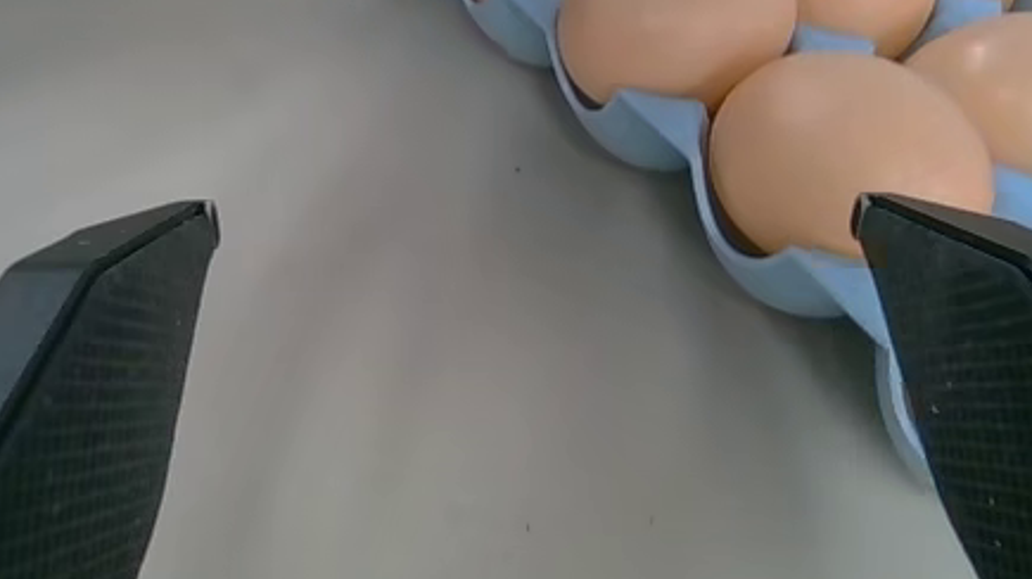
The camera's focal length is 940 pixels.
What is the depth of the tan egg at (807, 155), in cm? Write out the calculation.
True size: about 4.7 cm
Opposite edges: (710, 155), (988, 155)
Apparent size = 988 - 710 = 278 px
Depth = focal length * true size / apparent size = 940 * 4.7 / 278 = 15.9 cm
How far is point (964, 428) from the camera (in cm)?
8.2
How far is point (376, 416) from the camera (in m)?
0.157
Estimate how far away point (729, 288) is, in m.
0.190
